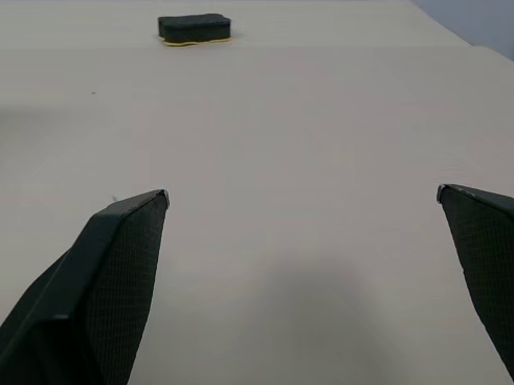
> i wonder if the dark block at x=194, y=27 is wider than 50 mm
Nope.
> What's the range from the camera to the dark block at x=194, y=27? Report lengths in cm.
40.2 cm.
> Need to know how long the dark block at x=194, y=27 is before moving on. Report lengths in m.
0.072 m.
